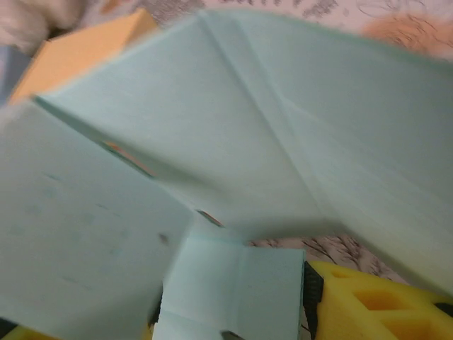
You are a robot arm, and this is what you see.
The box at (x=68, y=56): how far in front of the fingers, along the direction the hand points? Approximately 20.5 cm.
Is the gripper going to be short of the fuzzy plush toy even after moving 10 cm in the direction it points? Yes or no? Yes.
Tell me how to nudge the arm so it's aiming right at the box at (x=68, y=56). Left 14.8 cm and up 6.0 cm.
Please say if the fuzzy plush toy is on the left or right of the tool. Left.
